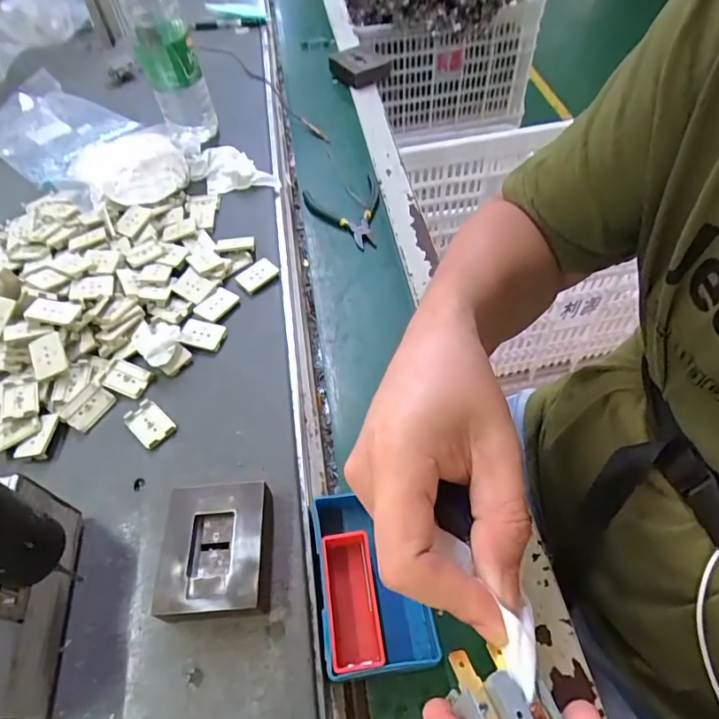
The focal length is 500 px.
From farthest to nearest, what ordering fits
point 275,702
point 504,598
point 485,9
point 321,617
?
point 485,9
point 321,617
point 275,702
point 504,598

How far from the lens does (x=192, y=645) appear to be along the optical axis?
31.1 cm

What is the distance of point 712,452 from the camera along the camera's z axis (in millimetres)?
303

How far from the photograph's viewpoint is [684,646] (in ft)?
1.115

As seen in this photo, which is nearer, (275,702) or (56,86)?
(275,702)

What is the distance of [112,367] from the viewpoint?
432 millimetres

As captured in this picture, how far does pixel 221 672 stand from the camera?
0.994 ft

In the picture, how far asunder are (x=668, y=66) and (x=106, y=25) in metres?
0.856

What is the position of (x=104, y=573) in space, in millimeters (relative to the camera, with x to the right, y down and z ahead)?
(-174, 146, 344)

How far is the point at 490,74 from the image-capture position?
4.847 ft

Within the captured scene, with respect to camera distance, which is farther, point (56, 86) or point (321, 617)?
point (56, 86)

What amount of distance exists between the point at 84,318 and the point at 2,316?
0.075m

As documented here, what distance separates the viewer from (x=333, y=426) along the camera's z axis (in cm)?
44.3

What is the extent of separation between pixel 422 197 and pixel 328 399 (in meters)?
0.647

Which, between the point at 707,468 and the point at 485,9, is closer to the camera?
the point at 707,468

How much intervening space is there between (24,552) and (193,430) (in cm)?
18.7

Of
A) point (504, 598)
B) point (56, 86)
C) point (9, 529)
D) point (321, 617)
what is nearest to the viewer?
point (504, 598)

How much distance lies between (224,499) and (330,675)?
0.414 ft

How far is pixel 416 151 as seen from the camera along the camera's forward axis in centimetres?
91.5

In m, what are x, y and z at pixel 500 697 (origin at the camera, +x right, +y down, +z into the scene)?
(0.044, 0.105, 0.157)

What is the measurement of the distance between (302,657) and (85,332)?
0.326 metres

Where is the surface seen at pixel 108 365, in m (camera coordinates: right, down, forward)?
(-0.217, 0.005, 0.434)

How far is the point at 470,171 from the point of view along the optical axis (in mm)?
961
